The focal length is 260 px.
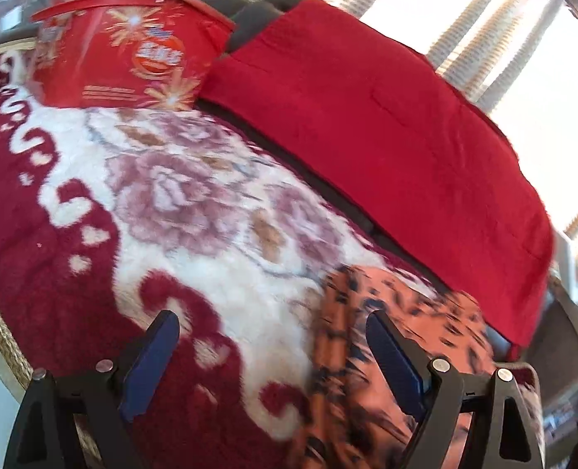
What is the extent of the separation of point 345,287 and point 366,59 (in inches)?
23.16

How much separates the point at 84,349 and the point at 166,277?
0.071 metres

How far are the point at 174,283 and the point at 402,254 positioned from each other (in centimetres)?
47.8

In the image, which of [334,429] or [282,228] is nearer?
[334,429]

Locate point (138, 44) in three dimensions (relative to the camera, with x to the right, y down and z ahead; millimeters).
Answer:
(-193, -256, 223)

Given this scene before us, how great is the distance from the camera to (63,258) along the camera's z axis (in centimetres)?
10.9

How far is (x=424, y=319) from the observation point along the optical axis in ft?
0.753

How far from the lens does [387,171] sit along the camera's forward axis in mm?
507

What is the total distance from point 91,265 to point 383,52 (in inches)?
29.62

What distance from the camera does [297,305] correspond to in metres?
0.218

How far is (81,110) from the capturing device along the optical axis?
0.204m

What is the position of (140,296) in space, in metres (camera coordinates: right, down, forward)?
(-0.087, 0.036, 0.129)

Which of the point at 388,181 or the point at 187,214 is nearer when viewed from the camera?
the point at 187,214

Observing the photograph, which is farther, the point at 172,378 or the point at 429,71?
the point at 429,71

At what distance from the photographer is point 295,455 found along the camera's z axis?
4.59 inches

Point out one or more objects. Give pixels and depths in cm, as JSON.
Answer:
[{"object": "red tin", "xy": [127, 54], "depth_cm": 22.1}, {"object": "red cushion", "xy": [376, 124], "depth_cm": 51.0}, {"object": "floral blanket", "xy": [173, 224], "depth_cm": 18.0}]

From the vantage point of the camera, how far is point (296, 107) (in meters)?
0.493

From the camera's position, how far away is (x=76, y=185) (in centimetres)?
14.2
